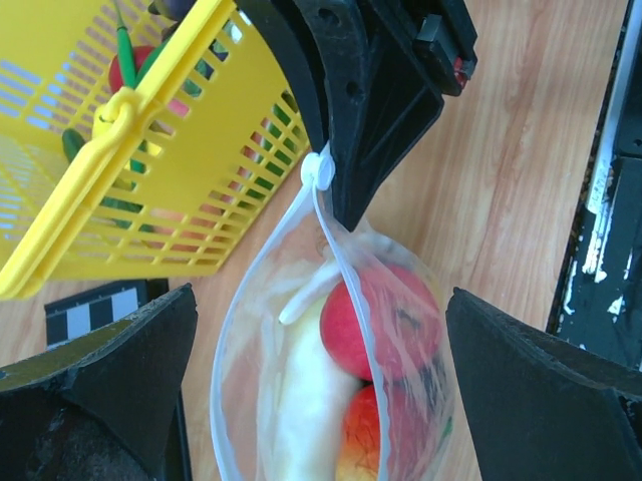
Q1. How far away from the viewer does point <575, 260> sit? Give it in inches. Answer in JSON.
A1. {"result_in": 14.4}

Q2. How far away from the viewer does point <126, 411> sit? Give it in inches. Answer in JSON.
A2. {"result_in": 3.8}

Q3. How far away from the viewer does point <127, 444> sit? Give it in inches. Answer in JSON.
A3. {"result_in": 3.8}

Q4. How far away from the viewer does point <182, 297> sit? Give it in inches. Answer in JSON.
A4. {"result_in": 5.2}

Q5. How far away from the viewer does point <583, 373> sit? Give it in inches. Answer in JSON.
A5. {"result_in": 3.1}

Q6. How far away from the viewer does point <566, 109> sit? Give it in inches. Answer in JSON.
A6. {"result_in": 15.3}

